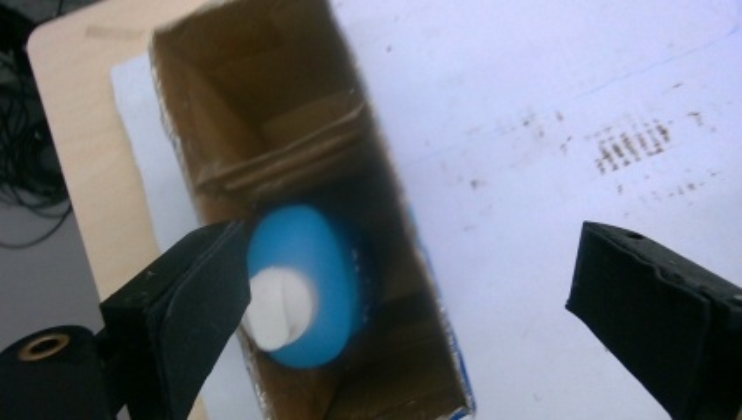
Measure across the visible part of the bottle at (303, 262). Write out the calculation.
Real size ≈ 8.1 cm
Edges: (303, 205), (303, 368)
Apparent size = 368 - 205 = 163 px
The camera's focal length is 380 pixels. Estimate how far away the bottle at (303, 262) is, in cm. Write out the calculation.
Depth = focal length * real size / apparent size = 380 * 8.1 / 163 = 18.9 cm
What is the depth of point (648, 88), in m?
0.351
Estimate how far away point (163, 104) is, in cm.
20.2
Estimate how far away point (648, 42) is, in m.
0.355
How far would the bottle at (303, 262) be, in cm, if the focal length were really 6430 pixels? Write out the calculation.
Depth = focal length * real size / apparent size = 6430 * 8.1 / 163 = 319.5 cm
